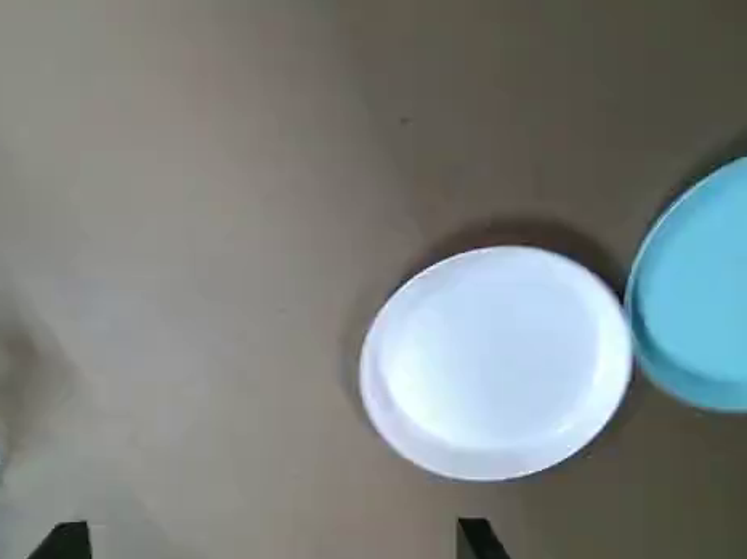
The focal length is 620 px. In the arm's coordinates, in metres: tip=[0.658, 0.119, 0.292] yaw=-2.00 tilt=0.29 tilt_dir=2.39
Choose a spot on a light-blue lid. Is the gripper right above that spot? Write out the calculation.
Light-blue lid: at (725, 284)
Going straight down, the gripper lands at: (340, 226)
Error right in the picture ≈ 0.256 m
Error up in the picture ≈ -0.035 m
Picture right, in the arm's axes = (cos(yaw), sin(yaw)) = (cos(-2.00), sin(-2.00)) = (-0.416, -0.909)
Picture up, in the arm's axes = (-sin(yaw), cos(yaw)) = (0.909, -0.416)
Move = error right × picture right + error up × picture up = 0.256 × (-0.416, -0.909) + (-0.035) × (0.909, -0.416) = (-0.138, -0.218) m
Goal = tip + move = (0.658, 0.119) + (-0.138, -0.218) = (0.520, -0.099) m
Length of the move = √((-0.138)² + (-0.218)²) = 0.258 m
Lined up (within 0.02 m)? 0.258 ≥ 0.02, so no
